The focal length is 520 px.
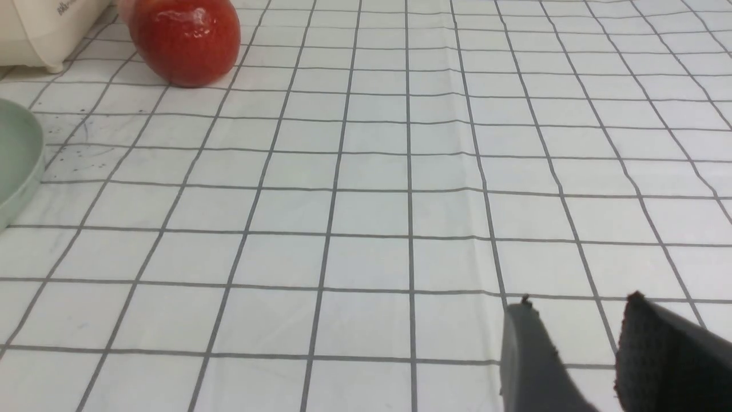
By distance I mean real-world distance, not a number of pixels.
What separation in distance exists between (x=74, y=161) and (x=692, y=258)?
1.237ft

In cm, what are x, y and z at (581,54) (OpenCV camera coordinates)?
(16.5, -13.0, 42.1)

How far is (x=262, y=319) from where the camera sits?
249 mm

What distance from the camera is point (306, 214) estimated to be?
0.300 m

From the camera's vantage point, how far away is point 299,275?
0.268 m

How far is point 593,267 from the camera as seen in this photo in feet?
0.864

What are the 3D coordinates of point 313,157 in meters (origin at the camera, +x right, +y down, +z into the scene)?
(-0.042, -0.038, 0.340)

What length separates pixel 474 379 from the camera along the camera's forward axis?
22.3 cm

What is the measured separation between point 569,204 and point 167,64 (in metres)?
0.288

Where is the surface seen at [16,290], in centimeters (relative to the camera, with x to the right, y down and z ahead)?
(-18.6, 3.9, 26.8)

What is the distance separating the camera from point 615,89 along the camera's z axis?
38.1 cm

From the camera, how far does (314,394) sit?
220 mm

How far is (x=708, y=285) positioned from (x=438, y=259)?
0.130m

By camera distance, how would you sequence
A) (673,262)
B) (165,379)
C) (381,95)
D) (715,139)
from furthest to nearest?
1. (381,95)
2. (715,139)
3. (673,262)
4. (165,379)

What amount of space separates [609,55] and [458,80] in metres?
0.126

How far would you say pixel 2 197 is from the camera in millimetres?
307

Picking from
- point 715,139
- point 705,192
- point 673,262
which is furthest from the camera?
point 715,139

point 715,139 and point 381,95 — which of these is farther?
point 381,95

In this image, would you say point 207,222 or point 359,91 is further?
point 359,91

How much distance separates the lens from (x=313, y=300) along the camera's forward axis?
0.839 feet

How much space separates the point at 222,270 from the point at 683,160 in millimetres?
279

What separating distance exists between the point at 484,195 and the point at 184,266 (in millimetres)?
172

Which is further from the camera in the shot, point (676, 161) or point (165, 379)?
point (676, 161)
